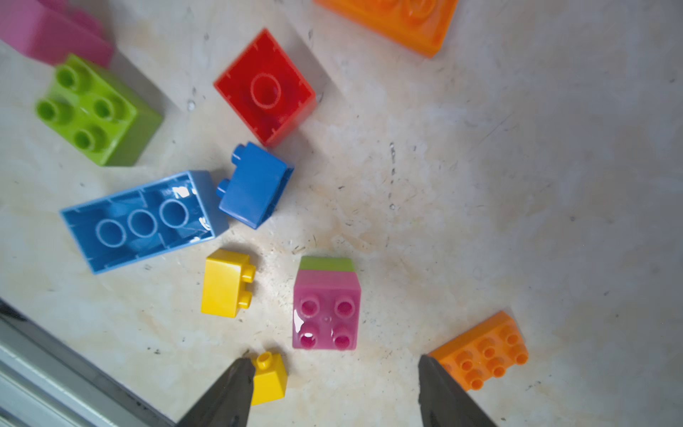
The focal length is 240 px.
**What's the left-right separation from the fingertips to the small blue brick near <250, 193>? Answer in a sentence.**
My estimate is 39 mm left.

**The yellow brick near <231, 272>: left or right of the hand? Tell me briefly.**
The yellow brick near <231, 272>? left.

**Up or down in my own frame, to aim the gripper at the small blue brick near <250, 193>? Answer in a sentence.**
To aim directly at the small blue brick near <250, 193>, the end effector must shift, in its own frame, up.

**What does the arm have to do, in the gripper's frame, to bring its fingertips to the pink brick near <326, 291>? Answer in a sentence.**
It's 6 mm left, 13 mm up and 24 mm forward.

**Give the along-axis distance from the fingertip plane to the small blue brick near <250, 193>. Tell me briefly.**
About 37 mm, forward only.

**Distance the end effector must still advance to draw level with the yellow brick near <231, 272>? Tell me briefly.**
Estimated 42 mm.

